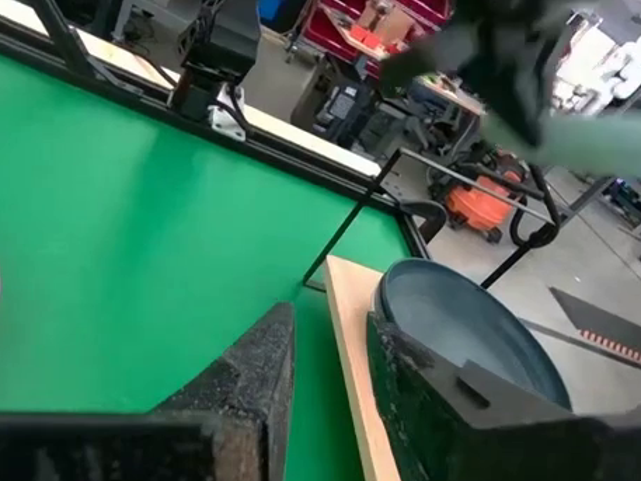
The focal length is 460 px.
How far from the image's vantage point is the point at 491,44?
29.6 centimetres

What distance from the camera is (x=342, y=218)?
2.026ft

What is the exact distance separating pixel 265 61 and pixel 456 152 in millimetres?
1545

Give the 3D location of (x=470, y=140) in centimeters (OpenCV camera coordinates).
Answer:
(103.3, -69.3, 323.9)

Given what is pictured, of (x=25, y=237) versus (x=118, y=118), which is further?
(x=118, y=118)

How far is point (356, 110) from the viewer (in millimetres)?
2585

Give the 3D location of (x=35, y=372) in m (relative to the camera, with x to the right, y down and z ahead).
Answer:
(-0.173, 0.080, 0.259)

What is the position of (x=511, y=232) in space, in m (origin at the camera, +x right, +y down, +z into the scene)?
(1.303, -0.058, 3.231)

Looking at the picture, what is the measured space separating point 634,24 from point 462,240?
11.134ft

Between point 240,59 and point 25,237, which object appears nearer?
point 25,237

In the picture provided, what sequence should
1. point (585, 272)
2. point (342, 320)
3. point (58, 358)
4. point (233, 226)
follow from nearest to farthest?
point (58, 358), point (342, 320), point (233, 226), point (585, 272)

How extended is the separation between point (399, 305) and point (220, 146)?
31.9 cm

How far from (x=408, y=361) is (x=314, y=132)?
2.63 meters

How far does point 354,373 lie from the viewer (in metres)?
0.35

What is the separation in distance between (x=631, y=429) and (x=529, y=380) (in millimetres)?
444

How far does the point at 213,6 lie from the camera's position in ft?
1.68

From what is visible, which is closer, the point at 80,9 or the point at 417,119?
the point at 80,9

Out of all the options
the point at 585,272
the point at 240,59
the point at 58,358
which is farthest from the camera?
the point at 585,272

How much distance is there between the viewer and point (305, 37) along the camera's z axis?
10.476ft

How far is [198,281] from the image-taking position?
39.1cm

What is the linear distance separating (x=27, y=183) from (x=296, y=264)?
266 millimetres

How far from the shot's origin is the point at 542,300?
110.61 inches

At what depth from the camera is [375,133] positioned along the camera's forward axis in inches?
106.90
